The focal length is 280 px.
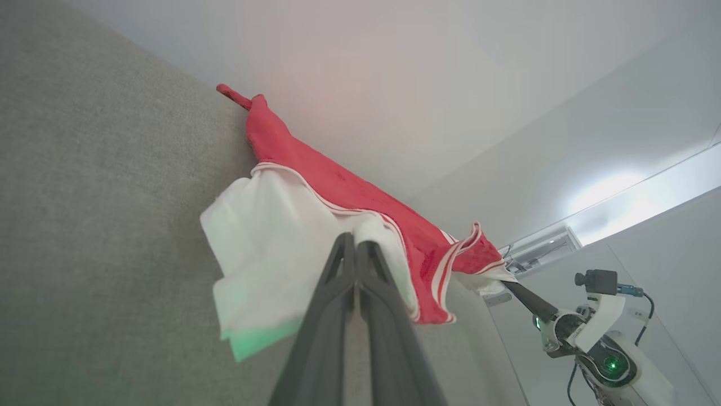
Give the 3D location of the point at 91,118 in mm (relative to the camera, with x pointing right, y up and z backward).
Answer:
(-192, 56, -191)

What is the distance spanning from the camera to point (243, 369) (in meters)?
0.17

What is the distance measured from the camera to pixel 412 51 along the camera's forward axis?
0.45 metres

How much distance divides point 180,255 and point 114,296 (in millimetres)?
43

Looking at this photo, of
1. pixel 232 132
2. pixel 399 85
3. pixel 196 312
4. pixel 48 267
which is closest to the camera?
pixel 48 267

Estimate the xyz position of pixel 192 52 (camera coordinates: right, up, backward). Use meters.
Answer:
(-0.230, 0.200, -0.377)

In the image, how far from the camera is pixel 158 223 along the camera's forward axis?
0.18 meters

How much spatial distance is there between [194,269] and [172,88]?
0.20 meters

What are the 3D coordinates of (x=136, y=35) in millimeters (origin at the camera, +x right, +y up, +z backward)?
(-287, 209, -345)

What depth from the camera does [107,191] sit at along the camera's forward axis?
170 millimetres

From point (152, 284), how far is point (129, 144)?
0.362ft

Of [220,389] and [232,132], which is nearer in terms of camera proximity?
[220,389]

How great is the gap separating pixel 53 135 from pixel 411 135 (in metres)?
0.54

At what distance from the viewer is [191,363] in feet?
0.50

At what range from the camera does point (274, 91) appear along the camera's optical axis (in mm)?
450

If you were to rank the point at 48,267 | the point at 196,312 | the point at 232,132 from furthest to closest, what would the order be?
the point at 232,132 > the point at 196,312 > the point at 48,267

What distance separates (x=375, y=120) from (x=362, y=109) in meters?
0.04

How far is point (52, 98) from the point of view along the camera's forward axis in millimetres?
177

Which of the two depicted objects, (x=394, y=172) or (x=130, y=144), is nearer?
(x=130, y=144)

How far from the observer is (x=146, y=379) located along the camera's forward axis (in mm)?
135

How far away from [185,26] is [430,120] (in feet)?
1.45

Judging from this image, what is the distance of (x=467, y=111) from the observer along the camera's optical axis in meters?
0.58

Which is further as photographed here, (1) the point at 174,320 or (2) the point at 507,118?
(2) the point at 507,118
